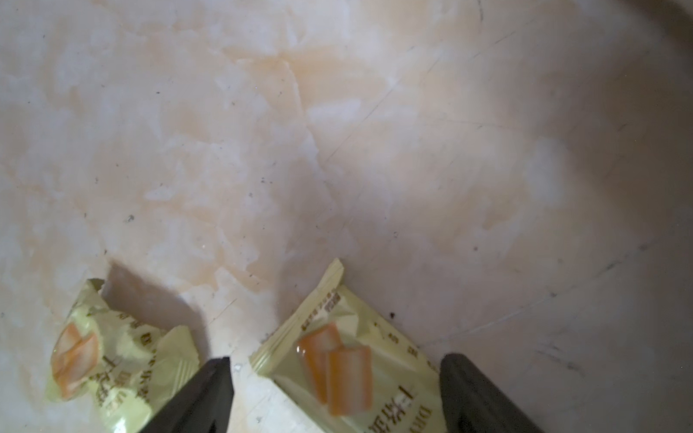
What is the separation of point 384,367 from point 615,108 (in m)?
0.123

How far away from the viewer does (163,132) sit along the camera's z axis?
0.148m

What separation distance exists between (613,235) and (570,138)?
0.119 feet

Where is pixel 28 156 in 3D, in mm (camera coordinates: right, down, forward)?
(-191, -34, 164)

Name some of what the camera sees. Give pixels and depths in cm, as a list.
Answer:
- yellow cookie packet (346, 391): 10.2 cm
- table (318, 115): 13.3 cm

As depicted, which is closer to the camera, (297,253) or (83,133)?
(297,253)

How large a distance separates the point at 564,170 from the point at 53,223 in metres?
0.254

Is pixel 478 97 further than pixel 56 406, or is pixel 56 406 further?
pixel 56 406

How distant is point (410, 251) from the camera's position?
0.121 m

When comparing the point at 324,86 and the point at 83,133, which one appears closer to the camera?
the point at 324,86

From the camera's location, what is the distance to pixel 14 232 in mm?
161

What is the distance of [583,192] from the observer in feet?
0.367

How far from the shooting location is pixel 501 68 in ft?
0.397

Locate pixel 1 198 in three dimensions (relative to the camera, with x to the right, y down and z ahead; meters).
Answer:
(-0.210, -0.010, 0.165)

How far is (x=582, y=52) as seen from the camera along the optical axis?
0.381 feet

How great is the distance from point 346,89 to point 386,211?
2.17 inches

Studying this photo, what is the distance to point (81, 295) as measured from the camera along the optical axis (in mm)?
129

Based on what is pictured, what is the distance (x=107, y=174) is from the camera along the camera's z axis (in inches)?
6.00
